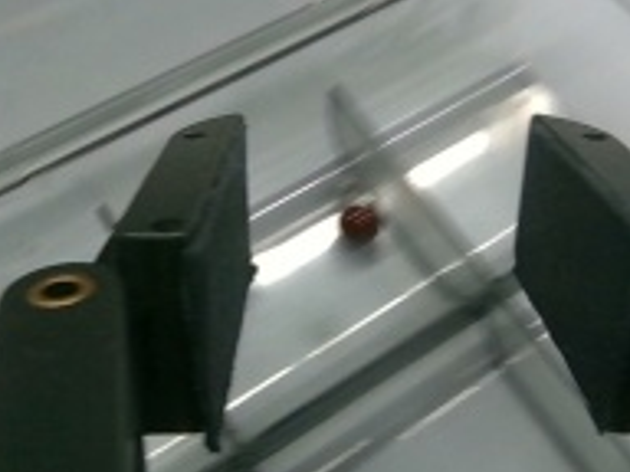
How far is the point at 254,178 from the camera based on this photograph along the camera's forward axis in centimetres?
18.5

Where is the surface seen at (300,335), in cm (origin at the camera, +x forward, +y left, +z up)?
(16.6, 0.3, -2.3)

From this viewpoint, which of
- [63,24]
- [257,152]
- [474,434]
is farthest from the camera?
[63,24]

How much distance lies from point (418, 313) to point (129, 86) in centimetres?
10.1

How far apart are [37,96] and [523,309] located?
0.141 meters

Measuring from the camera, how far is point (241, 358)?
16.3 cm

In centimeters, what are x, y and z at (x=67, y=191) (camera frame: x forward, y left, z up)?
(17.4, 6.0, 1.1)

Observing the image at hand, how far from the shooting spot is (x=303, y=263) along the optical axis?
0.571 feet

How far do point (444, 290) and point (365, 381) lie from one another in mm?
29

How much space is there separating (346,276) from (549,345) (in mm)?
49

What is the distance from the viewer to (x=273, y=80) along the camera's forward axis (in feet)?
0.625

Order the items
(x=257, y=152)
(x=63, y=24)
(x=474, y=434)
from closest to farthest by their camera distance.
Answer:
(x=474, y=434), (x=257, y=152), (x=63, y=24)

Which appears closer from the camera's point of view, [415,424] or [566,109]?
[415,424]

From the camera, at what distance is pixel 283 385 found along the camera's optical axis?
16.1 cm

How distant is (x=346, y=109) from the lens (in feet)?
0.636

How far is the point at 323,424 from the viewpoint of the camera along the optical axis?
156mm

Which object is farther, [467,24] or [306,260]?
[467,24]

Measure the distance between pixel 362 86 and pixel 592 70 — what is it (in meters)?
0.066

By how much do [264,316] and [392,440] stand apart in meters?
0.040

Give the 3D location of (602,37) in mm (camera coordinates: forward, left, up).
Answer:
(206, -85, 59)

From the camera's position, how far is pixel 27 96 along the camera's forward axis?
19.8 cm

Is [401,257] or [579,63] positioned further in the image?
[579,63]

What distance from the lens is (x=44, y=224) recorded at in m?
0.178
